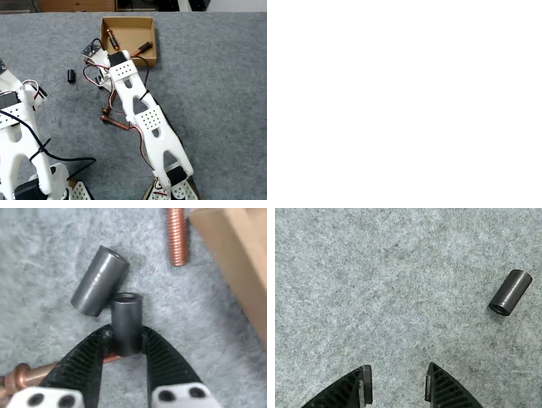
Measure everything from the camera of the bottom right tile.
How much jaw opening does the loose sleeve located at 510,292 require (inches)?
Just about 0.6 inches.

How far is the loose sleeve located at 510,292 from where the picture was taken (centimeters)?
The loose sleeve located at 510,292 sits about 18.4 centimeters away.

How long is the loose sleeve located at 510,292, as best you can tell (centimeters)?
close to 3.4 centimeters

